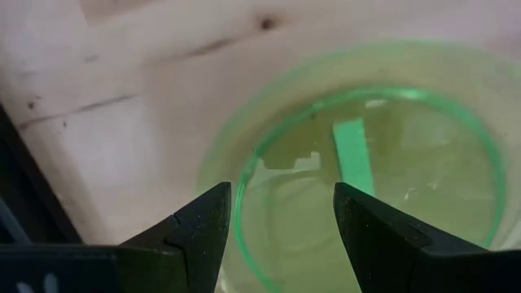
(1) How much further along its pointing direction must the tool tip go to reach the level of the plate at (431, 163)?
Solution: Estimated 0.9 cm.
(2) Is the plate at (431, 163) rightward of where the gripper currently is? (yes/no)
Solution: Yes.
